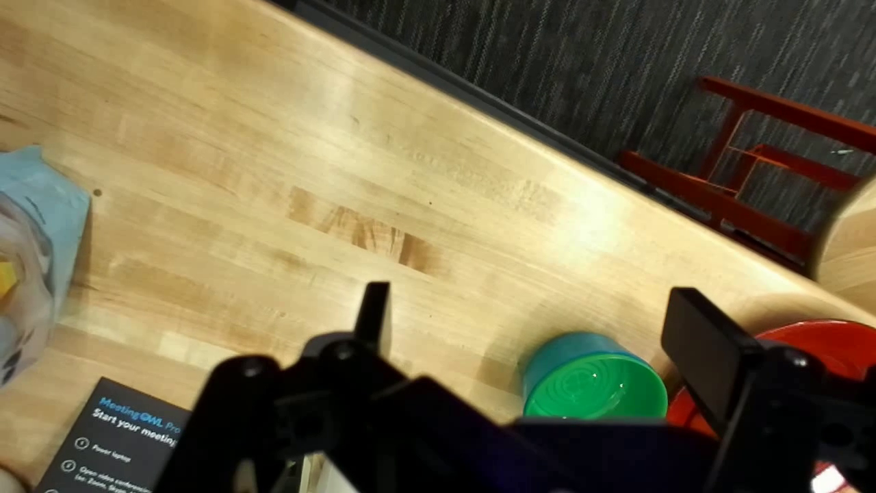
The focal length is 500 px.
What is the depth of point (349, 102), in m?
0.349
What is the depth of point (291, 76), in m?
0.340
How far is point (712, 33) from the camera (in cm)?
129.1
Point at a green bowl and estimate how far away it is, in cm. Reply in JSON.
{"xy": [588, 381], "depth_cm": 45.2}
